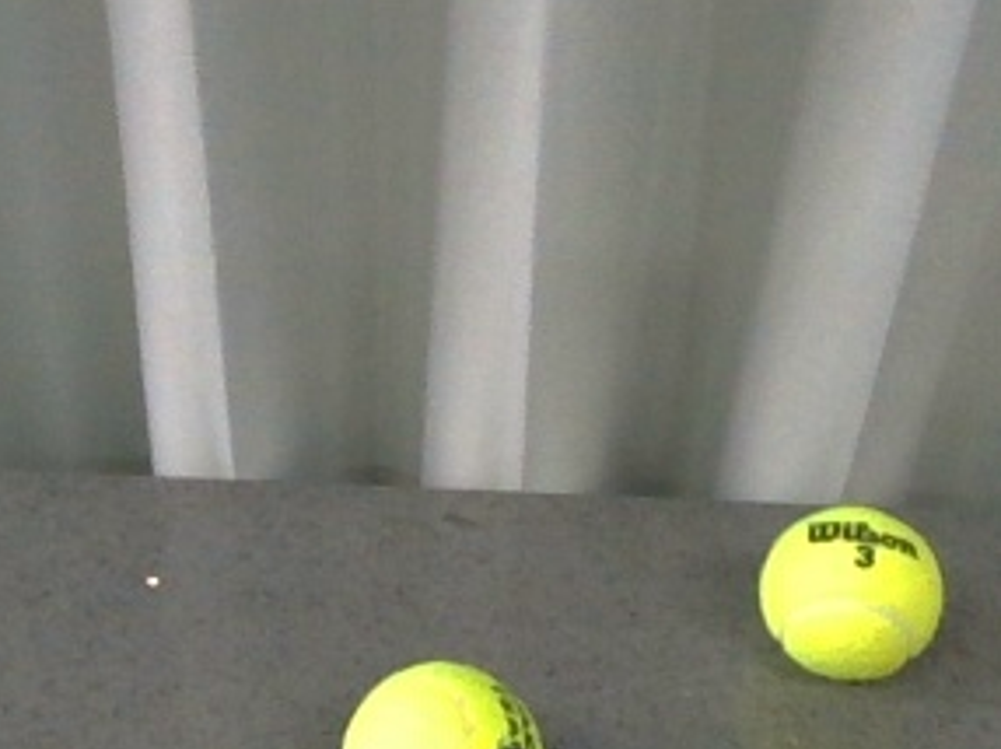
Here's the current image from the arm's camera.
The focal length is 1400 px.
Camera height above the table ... 363 mm.
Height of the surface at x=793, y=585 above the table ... 45 mm.
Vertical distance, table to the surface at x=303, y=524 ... 0 mm.
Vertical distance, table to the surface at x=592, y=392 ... 58 mm.
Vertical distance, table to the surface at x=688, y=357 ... 71 mm.
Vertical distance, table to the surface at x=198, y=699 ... 0 mm.
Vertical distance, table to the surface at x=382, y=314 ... 88 mm.
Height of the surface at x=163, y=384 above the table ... 53 mm.
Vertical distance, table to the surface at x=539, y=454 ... 27 mm.
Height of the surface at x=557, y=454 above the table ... 26 mm.
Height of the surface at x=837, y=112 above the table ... 193 mm.
